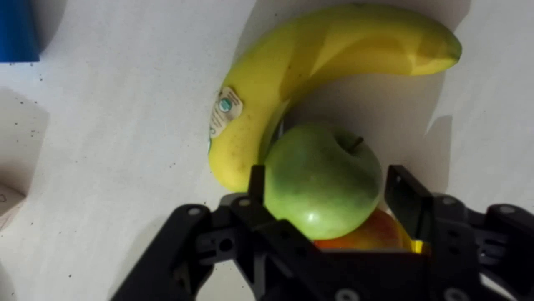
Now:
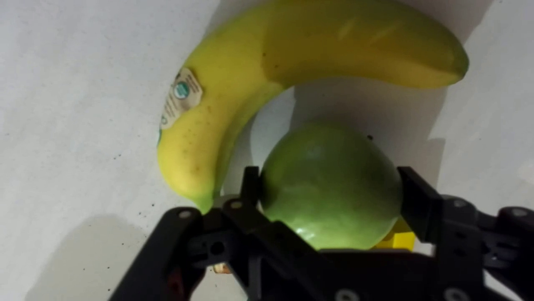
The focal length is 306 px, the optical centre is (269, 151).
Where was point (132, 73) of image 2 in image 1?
[178, 95]
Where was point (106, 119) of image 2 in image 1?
[161, 135]
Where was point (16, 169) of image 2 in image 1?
[93, 186]
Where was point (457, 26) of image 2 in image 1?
[448, 17]
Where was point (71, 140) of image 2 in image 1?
[134, 156]
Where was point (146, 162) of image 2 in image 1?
[196, 167]
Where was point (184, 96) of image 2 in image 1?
[228, 109]
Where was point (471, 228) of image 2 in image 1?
on the gripper
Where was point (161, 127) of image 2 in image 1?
[210, 136]
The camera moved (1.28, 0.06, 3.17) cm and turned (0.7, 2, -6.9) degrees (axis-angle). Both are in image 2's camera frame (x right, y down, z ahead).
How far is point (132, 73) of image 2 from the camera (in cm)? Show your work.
Match in image 1: (178, 95)
Lens distortion: small
Without the rotation = (178, 95) rotated by (-0.7, -2, 6.9) degrees = (174, 87)
Disparity in x = 174 - 132 = 42 px
Pixels from centre = 174 - 269 = -95 px
Depth = (focal length * move right - pixels from centre * move ahead) / disparity = (306 * 1.28 - (-95) * 3.17) / 42 = (391.68 - (-301.15)) / 42 = 692.83 / 42 = 16.5 cm
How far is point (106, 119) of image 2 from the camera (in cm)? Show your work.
Match in image 1: (161, 135)
Lens distortion: small
Without the rotation = (161, 135) rotated by (-0.7, -2, 6.9) degrees = (151, 125)
Disparity in x = 151 - 106 = 45 px
Pixels from centre = 151 - 269 = -118 px
Depth = (focal length * move right - pixels from centre * move ahead) / disparity = (306 * 1.28 - (-118) * 3.17) / 45 = (391.68 - (-374.06)) / 45 = 765.74 / 45 = 17.0 cm
